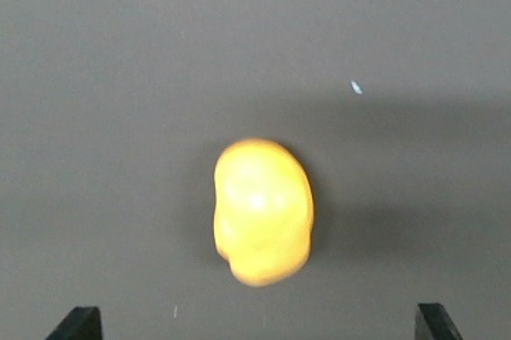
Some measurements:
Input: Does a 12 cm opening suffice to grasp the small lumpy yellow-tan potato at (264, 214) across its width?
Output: Yes
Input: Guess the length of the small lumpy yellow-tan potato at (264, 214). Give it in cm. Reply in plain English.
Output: 9.5 cm or so.
